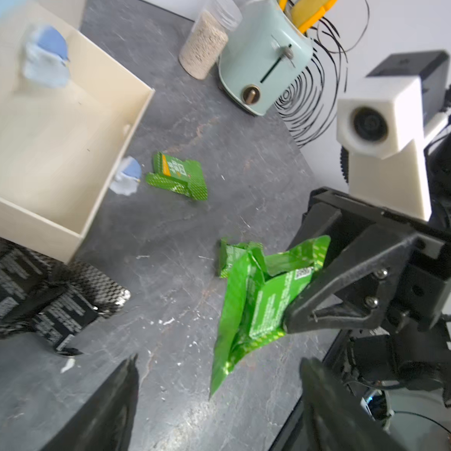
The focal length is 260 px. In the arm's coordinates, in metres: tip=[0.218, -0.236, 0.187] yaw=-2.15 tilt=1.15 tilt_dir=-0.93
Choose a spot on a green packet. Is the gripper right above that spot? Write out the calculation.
Green packet: pixel (176, 175)
Going straight down, the gripper lands at: (90, 385)
Offset right in the picture ≈ 0.050 m
Offset up in the picture ≈ 0.234 m
Picture right, in the arm's axes = (cos(yaw), sin(yaw)) = (cos(-2.15), sin(-2.15)) = (-0.547, -0.837)
Picture up, in the arm's axes = (-sin(yaw), cos(yaw)) = (0.837, -0.547)
Move = offset right * picture right + offset up * picture up = 0.050 * (-0.547, -0.837) + 0.234 * (0.837, -0.547) = (0.169, -0.170) m
New position = tip + move = (0.218, -0.236) + (0.169, -0.170) = (0.387, -0.406) m
Distance to move = sqrt(0.169^2 + (-0.170)^2) = 0.240 m
Lined up (within 0.02 m)? 0.240 >= 0.02, so no
